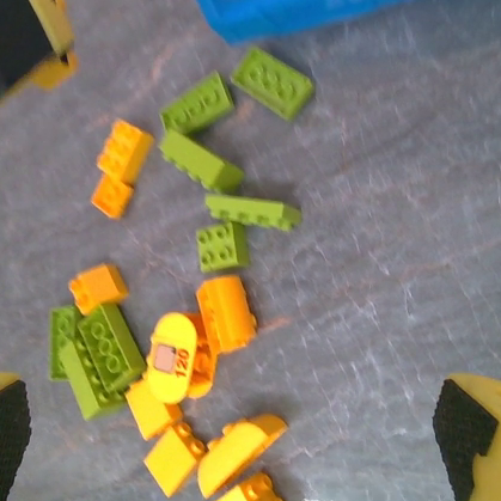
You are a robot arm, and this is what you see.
Q: If a gripper meant to grasp the rightmost of the lime green brick at (194, 159) or the small lime-green plastic brick at (111, 347) in the image slipped onto the other one, which did it end up grasping?
A: the small lime-green plastic brick
Q: Would pushing the lime green brick at (194, 159) to the left, as seen from the camera, move it toward the small lime-green plastic brick at (111, 347)?
A: yes
Q: If the photo were read like a map with north at the top, which of the lime green brick at (194, 159) or the small lime-green plastic brick at (111, 347) would be further north?
A: the lime green brick
